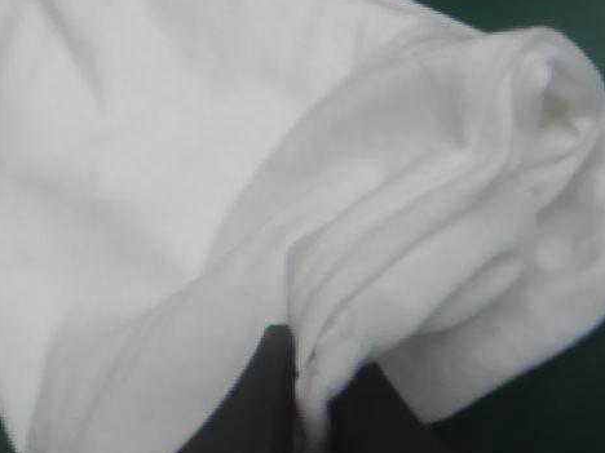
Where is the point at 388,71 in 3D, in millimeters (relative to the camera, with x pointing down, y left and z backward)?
(-34, -19, -139)

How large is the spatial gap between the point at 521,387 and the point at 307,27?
0.098 m

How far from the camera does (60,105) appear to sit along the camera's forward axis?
0.192m

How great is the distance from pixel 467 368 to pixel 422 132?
0.164 ft

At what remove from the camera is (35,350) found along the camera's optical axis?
18.7 centimetres

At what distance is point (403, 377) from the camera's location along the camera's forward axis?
13.2 cm

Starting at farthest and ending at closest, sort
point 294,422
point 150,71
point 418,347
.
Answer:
point 150,71 > point 418,347 > point 294,422

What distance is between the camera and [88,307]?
0.180m

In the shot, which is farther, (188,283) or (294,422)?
(188,283)

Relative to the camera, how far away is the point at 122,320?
0.567 ft

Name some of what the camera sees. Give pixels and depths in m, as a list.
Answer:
- T-shirt (151, 155): 0.177 m

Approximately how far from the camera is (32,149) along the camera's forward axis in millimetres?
195

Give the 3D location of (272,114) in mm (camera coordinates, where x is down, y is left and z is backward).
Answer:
(-29, 8, -163)

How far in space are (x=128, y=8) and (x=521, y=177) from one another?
124 millimetres

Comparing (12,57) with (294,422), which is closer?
(294,422)

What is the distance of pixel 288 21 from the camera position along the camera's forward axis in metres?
0.162

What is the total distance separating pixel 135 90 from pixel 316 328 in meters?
0.103

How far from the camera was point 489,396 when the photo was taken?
13.8 cm
